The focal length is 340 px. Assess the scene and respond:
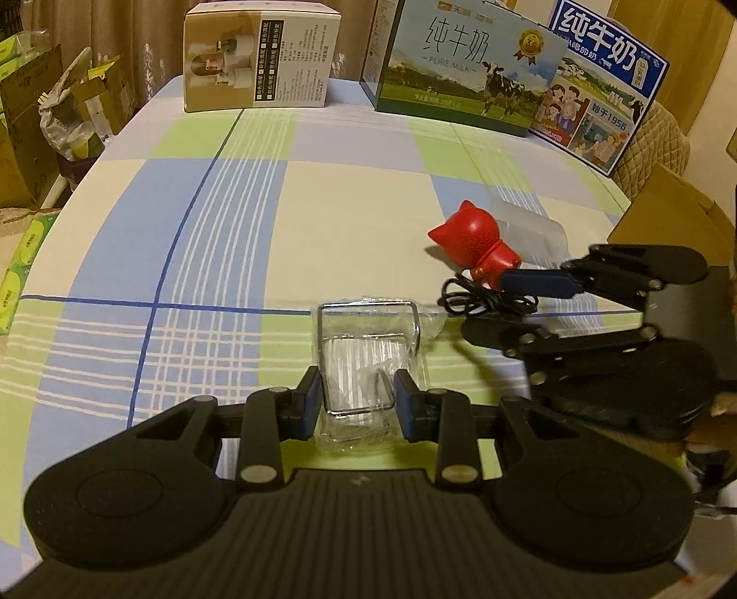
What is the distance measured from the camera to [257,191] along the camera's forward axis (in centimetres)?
27.2

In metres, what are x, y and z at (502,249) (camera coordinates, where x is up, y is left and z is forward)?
(0.032, -0.104, 0.236)

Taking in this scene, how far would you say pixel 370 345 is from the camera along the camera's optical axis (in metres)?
0.162

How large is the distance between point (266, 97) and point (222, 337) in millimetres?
320

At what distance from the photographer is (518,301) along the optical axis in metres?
0.220

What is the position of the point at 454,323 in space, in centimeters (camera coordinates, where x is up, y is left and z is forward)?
(-2.0, -6.4, 22.8)

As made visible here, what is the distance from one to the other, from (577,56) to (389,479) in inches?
25.50

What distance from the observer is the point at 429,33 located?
0.335 m

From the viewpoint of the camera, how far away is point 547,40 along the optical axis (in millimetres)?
344

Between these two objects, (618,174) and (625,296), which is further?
(618,174)

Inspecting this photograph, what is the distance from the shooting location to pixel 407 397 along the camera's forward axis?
0.372 ft

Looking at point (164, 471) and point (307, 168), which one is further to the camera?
point (307, 168)

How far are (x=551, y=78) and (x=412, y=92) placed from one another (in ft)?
0.776

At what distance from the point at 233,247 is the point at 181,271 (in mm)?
42

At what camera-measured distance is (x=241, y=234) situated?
0.240m

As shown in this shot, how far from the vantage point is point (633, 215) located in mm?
304

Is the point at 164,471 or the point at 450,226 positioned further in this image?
the point at 450,226

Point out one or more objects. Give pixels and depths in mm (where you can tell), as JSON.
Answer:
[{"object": "tan printed carton", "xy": [258, 60], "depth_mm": 321}, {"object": "bent chrome wire hook", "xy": [357, 363]}]
